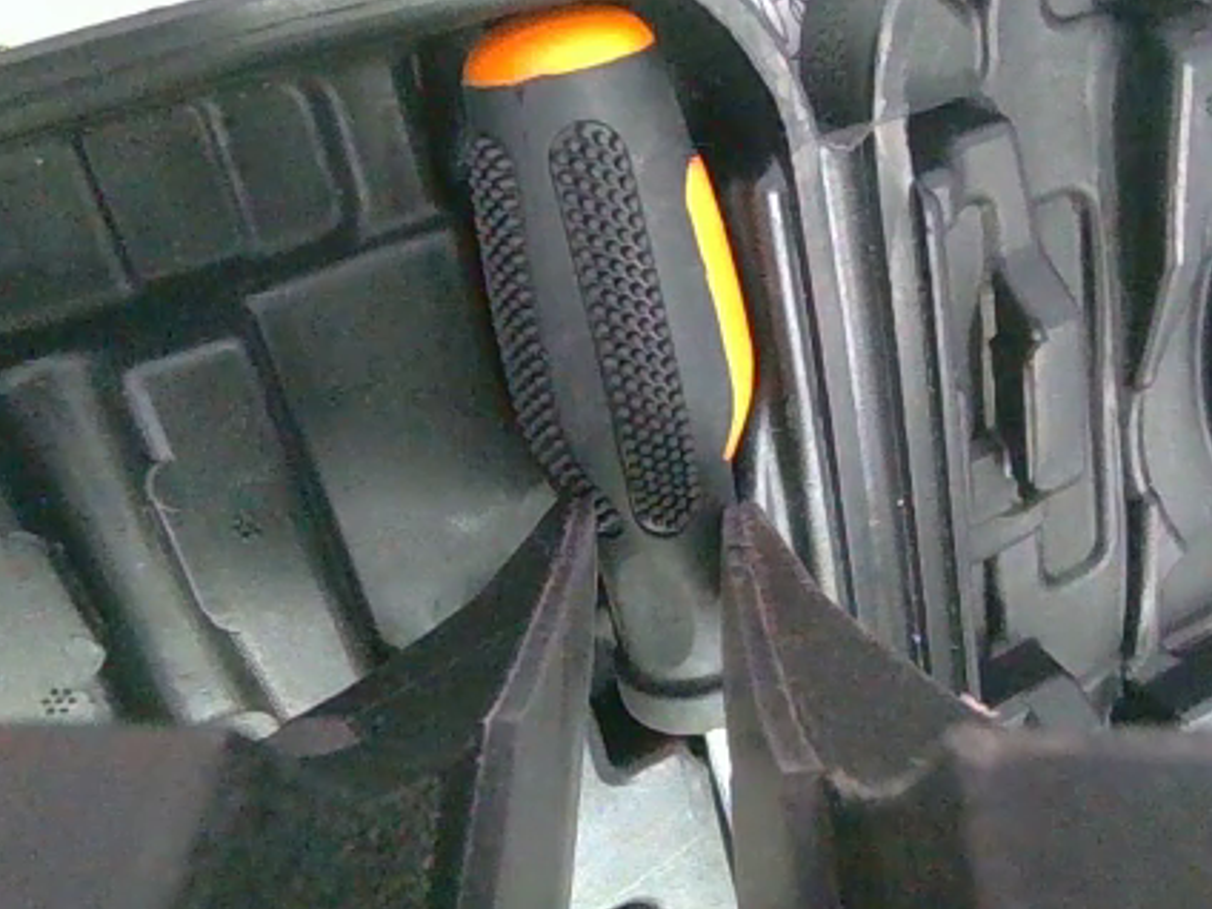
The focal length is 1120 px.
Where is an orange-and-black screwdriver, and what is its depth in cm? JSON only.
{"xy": [595, 207], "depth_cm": 12.3}
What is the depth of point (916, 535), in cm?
16.1
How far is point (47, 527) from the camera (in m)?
0.120
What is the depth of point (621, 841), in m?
0.168
